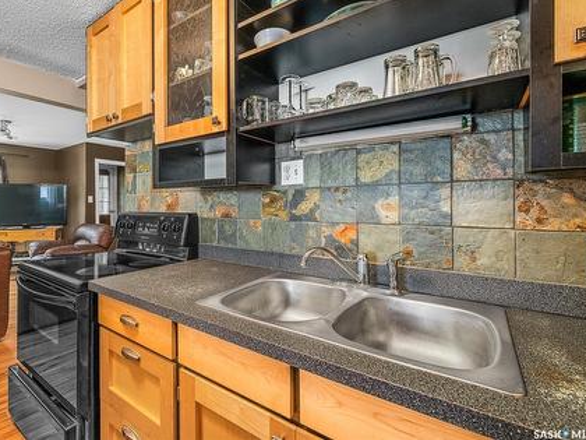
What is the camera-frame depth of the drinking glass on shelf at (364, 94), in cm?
108.0
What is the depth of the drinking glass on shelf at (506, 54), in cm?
85.9
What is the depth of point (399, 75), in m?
1.021
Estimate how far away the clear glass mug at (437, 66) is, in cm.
96.2
